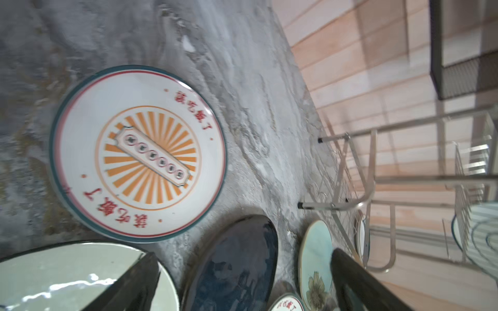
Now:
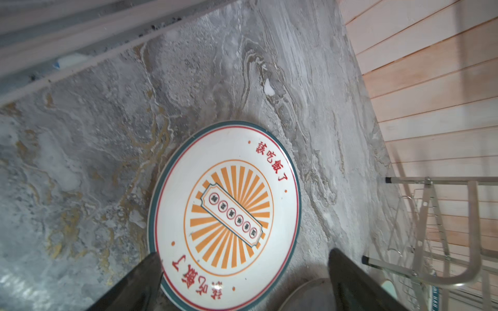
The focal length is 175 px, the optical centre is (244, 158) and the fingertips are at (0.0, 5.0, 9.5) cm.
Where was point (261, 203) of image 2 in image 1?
[185, 148]
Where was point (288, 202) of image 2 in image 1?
[214, 149]
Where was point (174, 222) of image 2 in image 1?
[84, 157]
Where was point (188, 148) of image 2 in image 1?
[91, 85]
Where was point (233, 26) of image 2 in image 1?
out of view
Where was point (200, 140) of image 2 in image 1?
[105, 80]
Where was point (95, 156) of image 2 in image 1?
out of view
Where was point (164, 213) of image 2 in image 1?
[69, 147]
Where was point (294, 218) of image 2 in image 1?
[221, 163]
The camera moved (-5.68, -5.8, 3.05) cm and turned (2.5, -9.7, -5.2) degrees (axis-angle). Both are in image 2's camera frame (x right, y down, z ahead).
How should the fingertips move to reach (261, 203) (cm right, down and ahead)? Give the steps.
Match in image 1: (185, 148)
Lens distortion: small, but non-square pixels can throw off triangulation
Estimated depth ~ 21.4 cm
Right of the camera ~ 2.0 cm
Down from the camera ~ 5.1 cm
Offset = (right, down, depth) - fingertips = (2.0, 5.1, 21.4) - (0.0, 5.0, 9.5) = (2.0, 0.1, 11.9) cm
Would the fingertips close on that exact spot? no
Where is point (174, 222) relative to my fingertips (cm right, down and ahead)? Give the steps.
Match in image 1: (84, 157)
Lens distortion: small
Corrected for the turn = (84, 157) rotated by (-2.5, 9.7, 5.2) degrees = (132, 153)
Shift in y = 153 - 222 = -69 px
Pixels from centre = 153 - 158 = -5 px
Depth = (focal length * move down - pixels from centre * move ahead) / shift = (175 * (-5.8) - (-5) * 3.05) / (-69) = (-1015 - (-15.25)) / (-69) = -999.75 / (-69) = 14.5 cm
Right of the camera ~ -5.8 cm
Down from the camera ~ 5.0 cm
Offset = (right, down, depth) - fingertips = (-5.8, 5.0, 14.5) - (0.0, 5.0, 9.5) = (-5.8, 0.0, 5.0) cm
Would the fingertips close on that exact spot? no
